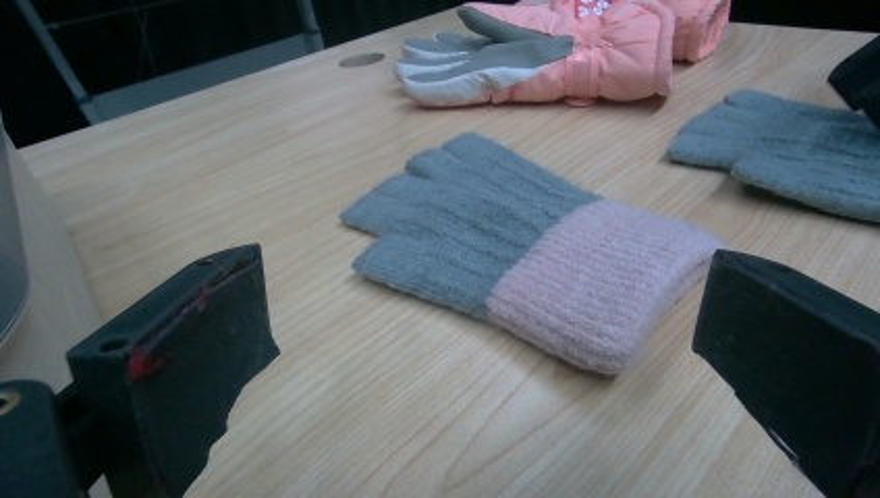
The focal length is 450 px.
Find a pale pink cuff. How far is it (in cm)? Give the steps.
Pixel: (584, 295)
Edge pixels: (547, 232), (657, 324)
Span in the image = √((657 - 547)² + (324 - 232)²) = 143 px
Physical span ≈ 5.3 cm
Distance = focal length · physical span / span in the image = 450 · 5.3 / 143 = 16.7 cm
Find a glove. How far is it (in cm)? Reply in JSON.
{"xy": [563, 264], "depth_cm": 16.6}
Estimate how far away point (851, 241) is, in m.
0.180
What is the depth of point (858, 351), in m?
0.060
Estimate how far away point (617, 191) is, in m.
0.228
